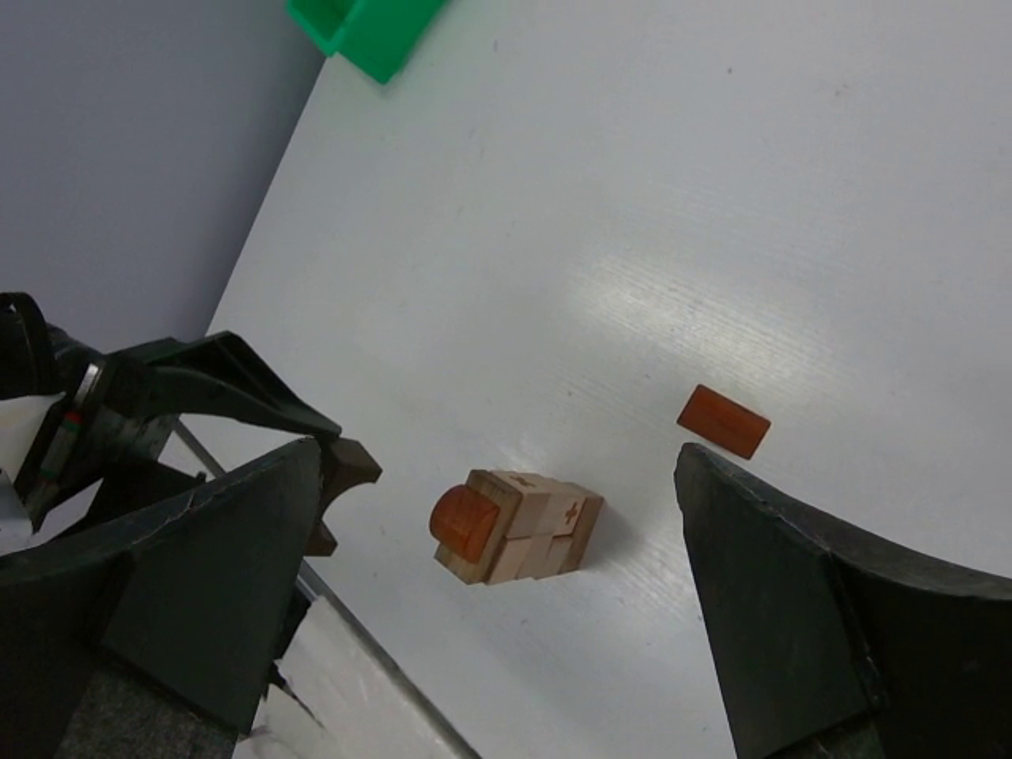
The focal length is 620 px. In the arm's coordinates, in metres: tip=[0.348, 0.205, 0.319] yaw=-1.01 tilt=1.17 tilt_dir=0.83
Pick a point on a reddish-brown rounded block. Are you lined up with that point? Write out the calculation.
Reddish-brown rounded block: at (462, 521)
Spot straight below the gripper: (768, 490)
Error right in the picture ~ -0.131 m
Error up in the picture ~ -0.019 m
Picture right, in the arm's axes = (cos(yaw), sin(yaw)) = (cos(-1.01), sin(-1.01)) = (0.532, -0.847)
Picture up, in the arm's axes = (-sin(yaw), cos(yaw)) = (0.847, 0.532)
Move = error right * picture right + error up * picture up = -0.131 * (0.532, -0.847) + (-0.019) * (0.847, 0.532) = (-0.086, 0.101) m
Target = tip + move = (0.348, 0.205) + (-0.086, 0.101) = (0.262, 0.306) m
Length of the move = sqrt((-0.086)**2 + 0.101**2) = 0.133 m
Lined up (within 0.02 m)? 0.133 >= 0.02, so no
